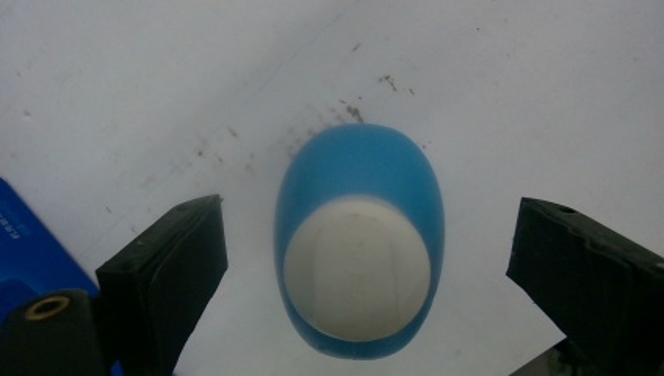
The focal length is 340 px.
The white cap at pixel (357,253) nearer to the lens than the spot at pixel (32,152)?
yes
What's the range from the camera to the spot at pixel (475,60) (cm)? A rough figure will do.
24 cm
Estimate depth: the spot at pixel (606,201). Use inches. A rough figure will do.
10 in
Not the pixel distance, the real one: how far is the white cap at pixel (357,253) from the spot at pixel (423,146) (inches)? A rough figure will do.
8 in
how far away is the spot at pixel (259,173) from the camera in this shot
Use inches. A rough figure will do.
10 in
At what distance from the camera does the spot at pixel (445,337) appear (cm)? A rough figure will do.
27 cm
